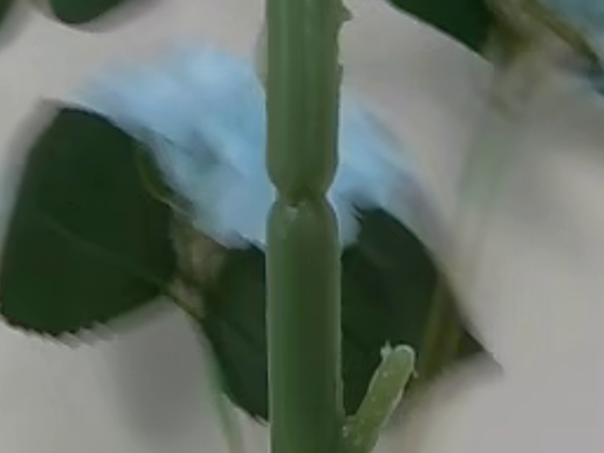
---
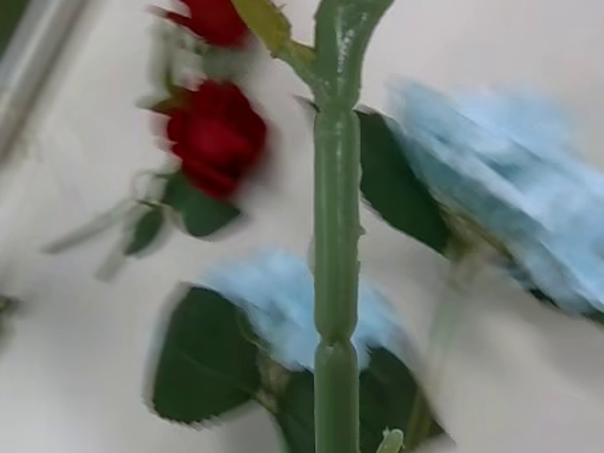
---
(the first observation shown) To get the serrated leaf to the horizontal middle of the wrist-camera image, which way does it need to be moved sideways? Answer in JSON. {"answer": "right"}
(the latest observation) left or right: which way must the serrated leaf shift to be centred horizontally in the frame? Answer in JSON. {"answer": "right"}
